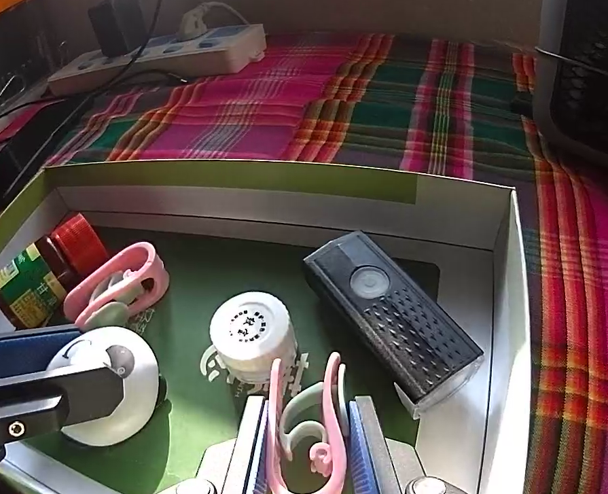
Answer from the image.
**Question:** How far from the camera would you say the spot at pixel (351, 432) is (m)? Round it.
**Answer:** 0.10

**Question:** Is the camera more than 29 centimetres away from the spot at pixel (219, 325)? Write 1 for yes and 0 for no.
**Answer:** 0

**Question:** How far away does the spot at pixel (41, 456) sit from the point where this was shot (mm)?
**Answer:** 121

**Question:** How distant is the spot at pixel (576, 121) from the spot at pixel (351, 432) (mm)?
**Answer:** 208

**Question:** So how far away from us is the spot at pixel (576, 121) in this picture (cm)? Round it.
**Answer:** 19

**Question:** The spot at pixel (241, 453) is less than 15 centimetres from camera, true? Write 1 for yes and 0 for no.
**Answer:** 1

